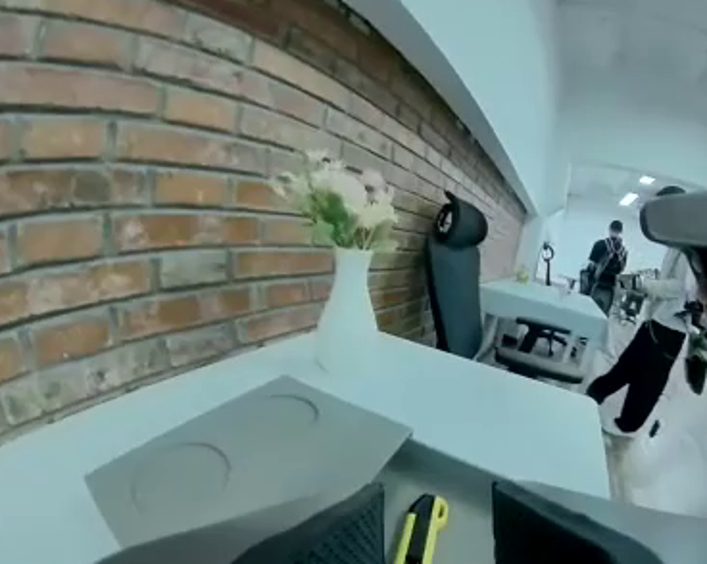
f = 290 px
Where along the depth axis is the point at <602, 277>, counting from the camera in centimeters? Digits only. 269.2
When you look at this picture and think about how far things are from the camera, which would you say is nearer, the point at <431, 91> or the point at <212, 336>? point at <212, 336>
Compute the depth of the point at <492, 309> in camera coordinates. I need it in centimeters. Digits only. 147.7
Can you estimate how far the point at <492, 309> is from the point at <306, 135> in centimeters? Digits only. 132.7
how far away is the point at <531, 98> from the camera in this shot
I need it in centimeters. Digits only. 126.4
Guess how far the point at <173, 321> is from the lens. I need it in centimeters. Digits only. 41.9
For this image, determine the depth of the point at <306, 135>. I need it in centimeters. Digits only. 54.5
